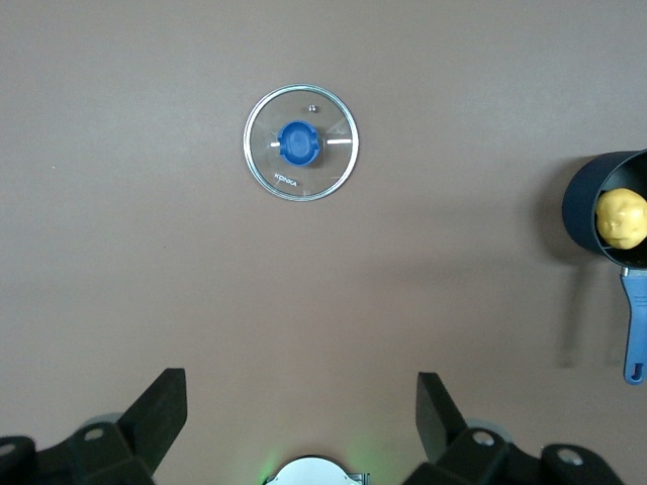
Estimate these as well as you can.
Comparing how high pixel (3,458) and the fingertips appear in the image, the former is lower.
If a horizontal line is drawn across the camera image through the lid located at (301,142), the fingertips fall below it.
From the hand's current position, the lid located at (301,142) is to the left.
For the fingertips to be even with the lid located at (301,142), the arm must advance 39.7 cm.
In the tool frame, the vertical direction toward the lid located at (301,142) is up.
